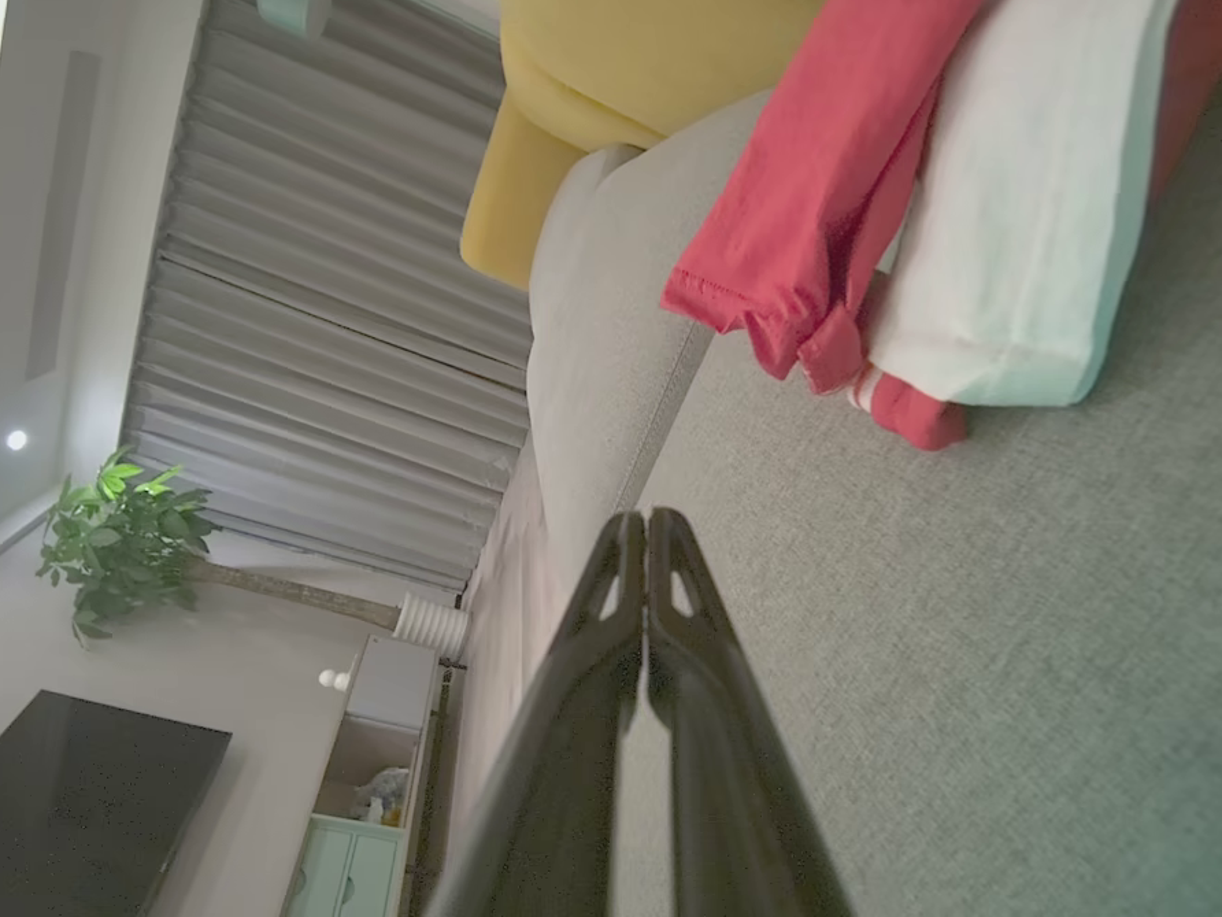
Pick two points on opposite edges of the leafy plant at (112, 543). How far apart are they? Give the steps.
True span ≈ 71.1 cm
Edge pixels: (39, 569), (198, 514)
Span in pixels = √((198 - 39)² + (569 - 514)²) = 168 px
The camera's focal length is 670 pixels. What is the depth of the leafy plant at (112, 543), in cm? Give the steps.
Distance from the camera = focal length · true span / span in pixels = 670 · 71.1 / 168 = 283.6 cm
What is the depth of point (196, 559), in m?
3.239
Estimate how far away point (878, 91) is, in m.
0.170
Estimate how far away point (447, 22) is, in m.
3.103
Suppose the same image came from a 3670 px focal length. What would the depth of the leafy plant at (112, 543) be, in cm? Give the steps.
Distance from the camera = focal length · true span / span in pixels = 3670 · 71.1 / 168 = 1553.2 cm
